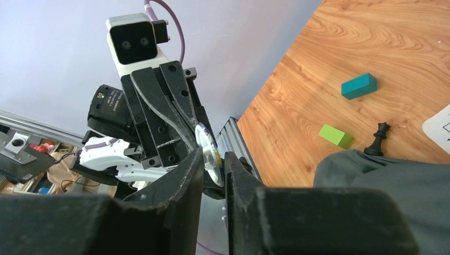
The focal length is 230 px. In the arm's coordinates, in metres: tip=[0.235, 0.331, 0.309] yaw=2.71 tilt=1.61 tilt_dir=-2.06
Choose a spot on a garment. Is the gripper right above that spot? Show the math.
Garment: at (414, 181)
Going straight down, the gripper lands at: (421, 238)
Offset right in the image ≈ 0.035 m, after correcting for the viewing angle (in raw pixels, the point is left of the landing spot)
Offset up in the image ≈ 0.047 m
Image right, in the arm's axes = (cos(yaw), sin(yaw)) = (cos(2.71), sin(2.71)) = (-0.908, 0.418)
Image up, in the arm's axes = (-sin(yaw), cos(yaw)) = (-0.418, -0.908)
Move = offset right × image right + offset up × image up = 0.035 × (-0.908, 0.418) + 0.047 × (-0.418, -0.908) = (-0.051, -0.028) m
Target = tip + move = (0.235, 0.331) + (-0.051, -0.028) = (0.184, 0.303) m
Distance to move = √((-0.051)² + (-0.028)²) = 0.058 m
Lined up (within 0.02 m)? 0.058 ≥ 0.02, so no
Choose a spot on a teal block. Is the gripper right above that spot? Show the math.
Teal block: at (360, 86)
Going straight down, the gripper lands at: (421, 238)
Offset right in the image ≈ 0.042 m, after correcting for the viewing angle (in raw pixels, the point is left of the landing spot)
Offset up in the image ≈ 0.229 m
Image right, in the arm's axes = (cos(yaw), sin(yaw)) = (cos(2.71), sin(2.71)) = (-0.908, 0.418)
Image up, in the arm's axes = (-sin(yaw), cos(yaw)) = (-0.418, -0.908)
Move = offset right × image right + offset up × image up = 0.042 × (-0.908, 0.418) + 0.229 × (-0.418, -0.908) = (-0.134, -0.190) m
Target = tip + move = (0.235, 0.331) + (-0.134, -0.190) = (0.101, 0.141) m
Distance to move = √((-0.134)² + (-0.190)²) = 0.232 m
Lined up (within 0.02 m)? 0.232 ≥ 0.02, so no
